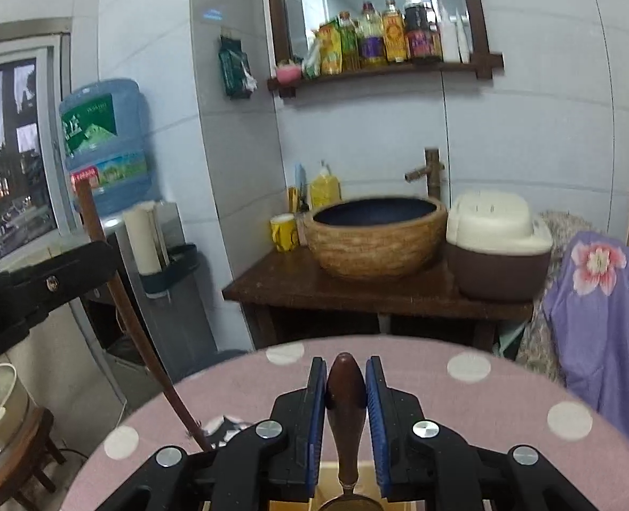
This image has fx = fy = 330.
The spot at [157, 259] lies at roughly 0.767 meters from the camera.
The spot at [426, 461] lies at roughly 0.062 meters from the camera.
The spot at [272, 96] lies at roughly 1.100 meters from the camera.
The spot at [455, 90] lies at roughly 0.868 meters from the camera.
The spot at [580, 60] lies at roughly 0.637 meters from the camera.
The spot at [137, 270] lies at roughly 0.791 meters from the camera.
